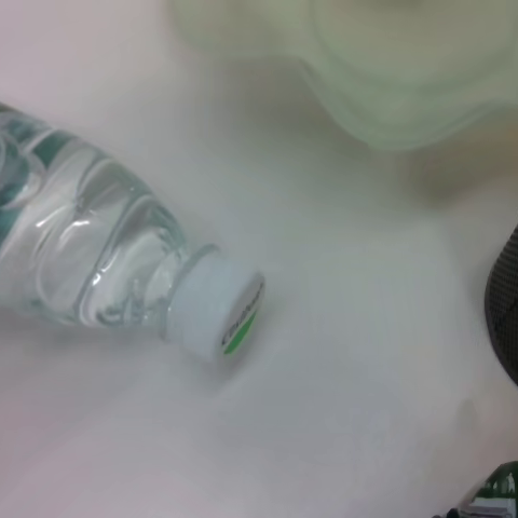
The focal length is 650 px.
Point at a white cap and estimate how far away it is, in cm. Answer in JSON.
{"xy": [218, 297], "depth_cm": 18.7}
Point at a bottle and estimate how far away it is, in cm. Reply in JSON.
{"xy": [65, 240], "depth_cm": 19.1}
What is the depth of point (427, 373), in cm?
22.2
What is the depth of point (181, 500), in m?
0.206
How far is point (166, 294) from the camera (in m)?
0.190
